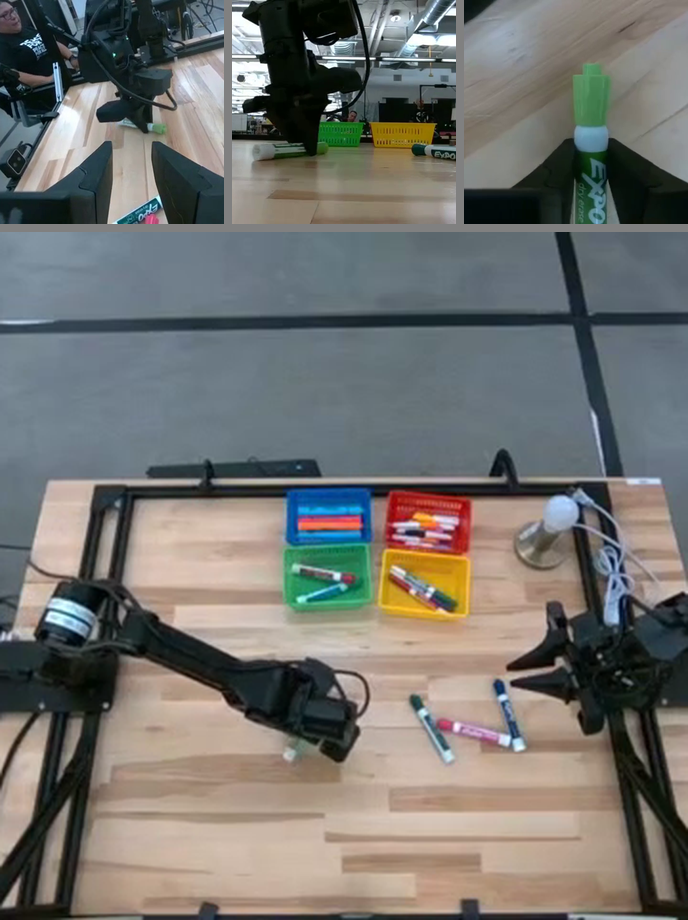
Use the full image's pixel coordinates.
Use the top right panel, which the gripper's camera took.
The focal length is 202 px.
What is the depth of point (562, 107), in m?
0.09
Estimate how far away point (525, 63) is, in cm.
8.4
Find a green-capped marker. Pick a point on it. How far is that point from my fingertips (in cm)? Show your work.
Where the fingertips would meet: pixel (591, 149), depth ≈ 11.0 cm
Green-capped marker: pixel (591, 134), depth ≈ 8.5 cm
Forward = object depth - fingertip depth = 8.5 - 11.0 = -2.5 cm
Right of the fingertips ≈ -0.2 cm
Down from the fingertips ≈ -1.0 cm
Distance = √(forward² + right² + down²) = √((-2.5)² + (-0.2)² + (-1.0)²) = 2.7 cm
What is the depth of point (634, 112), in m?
0.09
